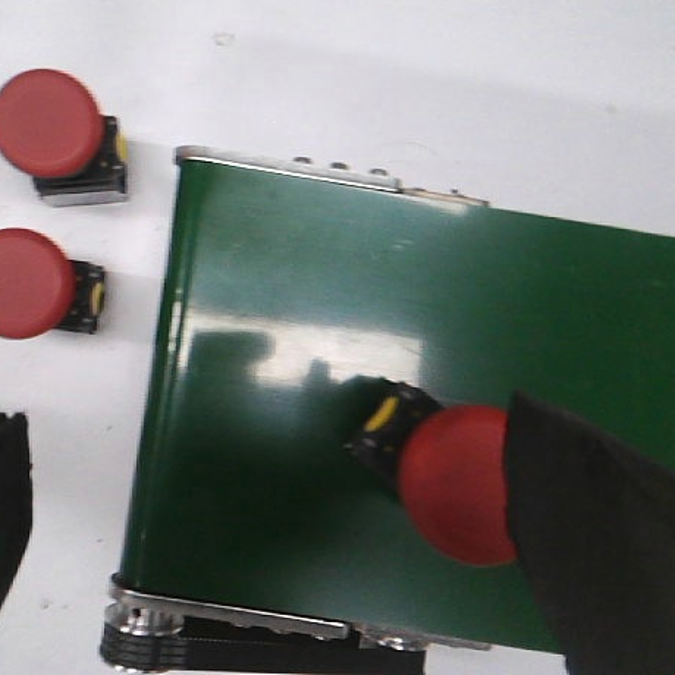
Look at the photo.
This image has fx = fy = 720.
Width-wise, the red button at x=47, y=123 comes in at 3.8 cm.
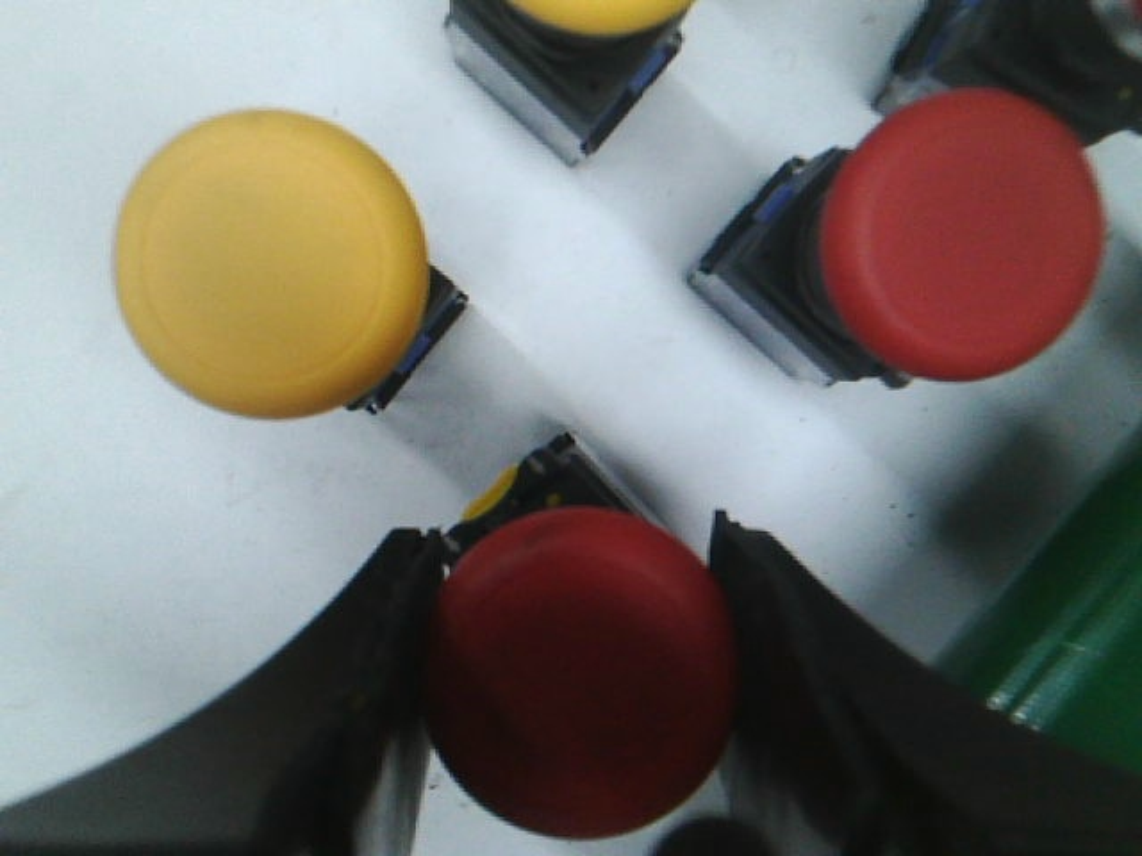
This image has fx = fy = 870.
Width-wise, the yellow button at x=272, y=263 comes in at 3.7 cm.
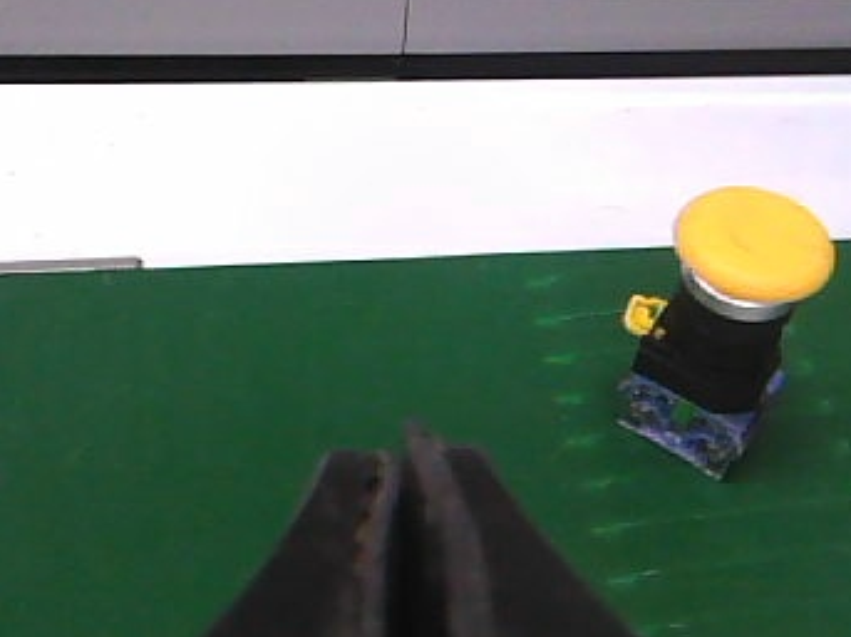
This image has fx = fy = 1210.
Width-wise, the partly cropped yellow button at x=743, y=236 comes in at 3.8 cm.
